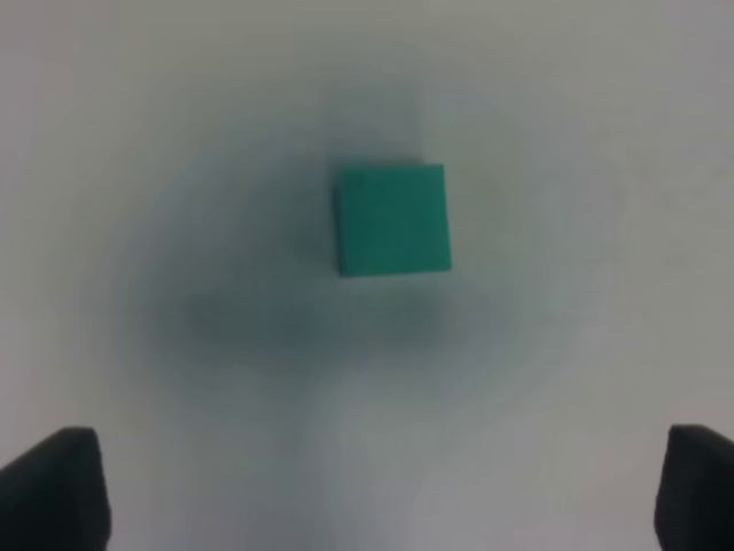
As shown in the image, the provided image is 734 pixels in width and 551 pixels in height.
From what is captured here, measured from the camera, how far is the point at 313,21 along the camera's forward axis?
295 millimetres

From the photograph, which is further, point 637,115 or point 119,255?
point 637,115

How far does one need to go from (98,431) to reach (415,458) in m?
0.131

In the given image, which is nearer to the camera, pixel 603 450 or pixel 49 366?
pixel 49 366

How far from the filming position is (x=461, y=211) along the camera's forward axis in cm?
29.9

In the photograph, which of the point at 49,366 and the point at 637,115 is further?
the point at 637,115

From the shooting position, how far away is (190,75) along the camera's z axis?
29.0 centimetres

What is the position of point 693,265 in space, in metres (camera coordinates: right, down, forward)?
(0.140, -0.006, 0.308)

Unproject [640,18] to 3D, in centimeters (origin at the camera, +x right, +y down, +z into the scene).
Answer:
(11.7, -11.4, 30.8)

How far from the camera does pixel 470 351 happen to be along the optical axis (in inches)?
11.74

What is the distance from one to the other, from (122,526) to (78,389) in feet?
0.191

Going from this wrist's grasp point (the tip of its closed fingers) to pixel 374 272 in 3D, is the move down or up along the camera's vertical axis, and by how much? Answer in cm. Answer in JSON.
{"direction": "up", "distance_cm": 3.3}

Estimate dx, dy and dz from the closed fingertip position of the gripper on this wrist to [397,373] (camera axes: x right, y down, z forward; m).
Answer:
(0.007, 0.010, 0.172)

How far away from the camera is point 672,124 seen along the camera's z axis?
308 millimetres

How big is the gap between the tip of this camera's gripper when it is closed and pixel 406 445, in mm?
177

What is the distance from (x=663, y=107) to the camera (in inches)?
12.12

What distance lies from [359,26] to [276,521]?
21.0cm

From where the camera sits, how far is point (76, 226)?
0.285 m

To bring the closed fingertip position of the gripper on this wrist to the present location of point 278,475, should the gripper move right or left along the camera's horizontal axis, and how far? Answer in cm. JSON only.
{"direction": "left", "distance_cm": 4.3}

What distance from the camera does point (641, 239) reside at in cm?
30.6

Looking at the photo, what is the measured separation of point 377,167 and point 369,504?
14.2 centimetres

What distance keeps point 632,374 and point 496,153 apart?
0.370ft

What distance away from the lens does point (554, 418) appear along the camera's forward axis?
0.988 feet

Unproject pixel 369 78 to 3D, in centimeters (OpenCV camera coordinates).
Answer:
(-0.1, -8.6, 29.7)

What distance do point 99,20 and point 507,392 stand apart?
0.754ft
